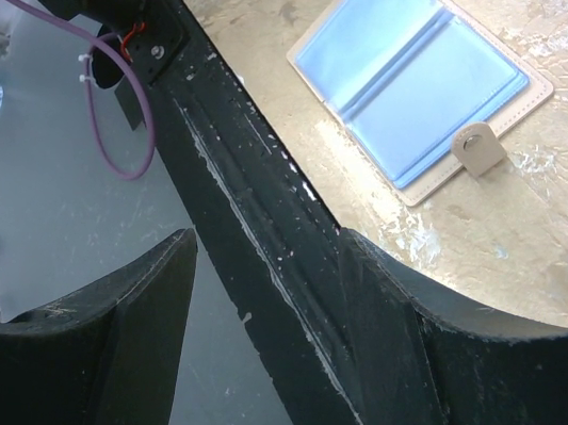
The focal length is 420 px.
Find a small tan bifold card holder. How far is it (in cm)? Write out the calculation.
Location: (422, 85)
Opposite edges: (361, 146), (470, 17)
Size in the image = √((470 - 361)² + (146 - 17)²) = 169 px
Physical size ≈ 10.3 cm
Depth = focal length · physical size / size in the image = 420 · 10.3 / 169 = 25.6 cm
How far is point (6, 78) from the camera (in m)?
0.663
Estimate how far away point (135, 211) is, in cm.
42.9
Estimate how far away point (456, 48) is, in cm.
25.7
